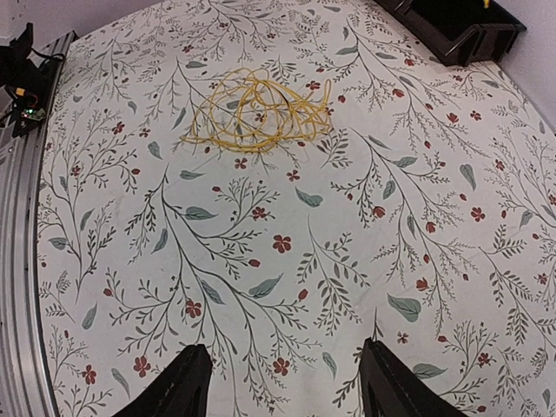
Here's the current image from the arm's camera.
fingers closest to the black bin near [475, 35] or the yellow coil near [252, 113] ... The yellow coil.
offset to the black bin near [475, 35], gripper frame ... Right: 10.2 inches, then up: 6.7 inches, then forward: 11.4 inches.
